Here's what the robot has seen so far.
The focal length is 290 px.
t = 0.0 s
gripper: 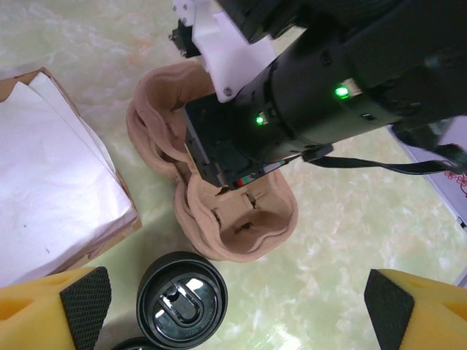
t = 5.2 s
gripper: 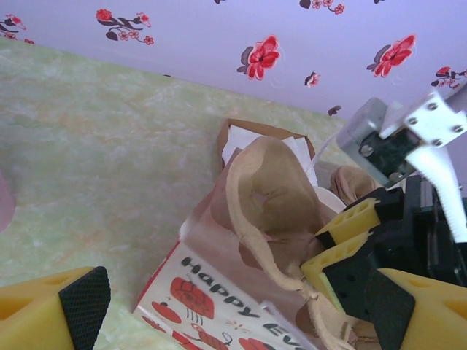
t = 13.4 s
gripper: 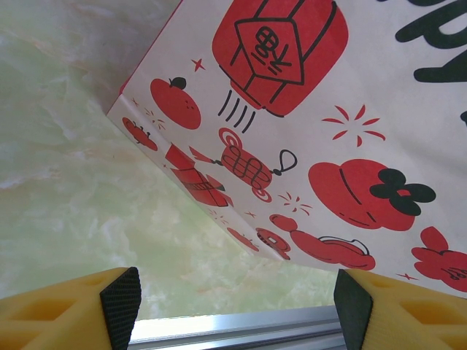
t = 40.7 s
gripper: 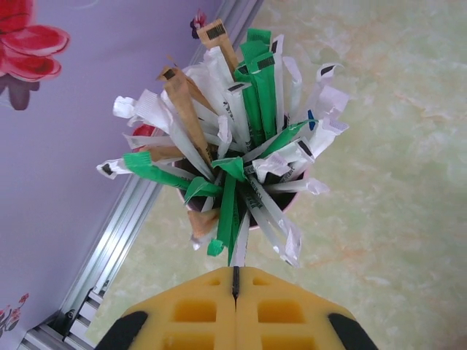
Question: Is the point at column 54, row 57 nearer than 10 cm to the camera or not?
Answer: no

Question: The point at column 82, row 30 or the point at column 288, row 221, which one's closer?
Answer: the point at column 288, row 221

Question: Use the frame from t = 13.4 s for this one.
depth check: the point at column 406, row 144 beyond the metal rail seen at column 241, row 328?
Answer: no

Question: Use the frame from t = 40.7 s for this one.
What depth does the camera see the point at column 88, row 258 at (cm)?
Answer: 42.7 cm

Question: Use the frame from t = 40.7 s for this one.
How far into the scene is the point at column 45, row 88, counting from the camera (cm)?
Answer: 23.4 cm

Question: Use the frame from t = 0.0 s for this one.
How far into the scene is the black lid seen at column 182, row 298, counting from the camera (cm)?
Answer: 26.6 cm

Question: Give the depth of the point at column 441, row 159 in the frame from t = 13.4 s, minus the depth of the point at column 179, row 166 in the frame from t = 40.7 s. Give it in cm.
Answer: -10.9 cm

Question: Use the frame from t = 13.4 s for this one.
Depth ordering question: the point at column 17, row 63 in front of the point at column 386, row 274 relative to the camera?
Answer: no

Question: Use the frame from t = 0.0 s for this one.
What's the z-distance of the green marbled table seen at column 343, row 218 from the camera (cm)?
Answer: 42.4 cm

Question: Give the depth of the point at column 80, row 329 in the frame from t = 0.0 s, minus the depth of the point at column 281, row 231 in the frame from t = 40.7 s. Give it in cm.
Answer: -8.9 cm

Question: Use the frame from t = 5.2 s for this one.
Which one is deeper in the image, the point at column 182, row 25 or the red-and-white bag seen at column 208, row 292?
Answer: the point at column 182, row 25

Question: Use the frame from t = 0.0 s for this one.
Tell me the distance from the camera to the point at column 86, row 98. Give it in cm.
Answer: 37.7 cm

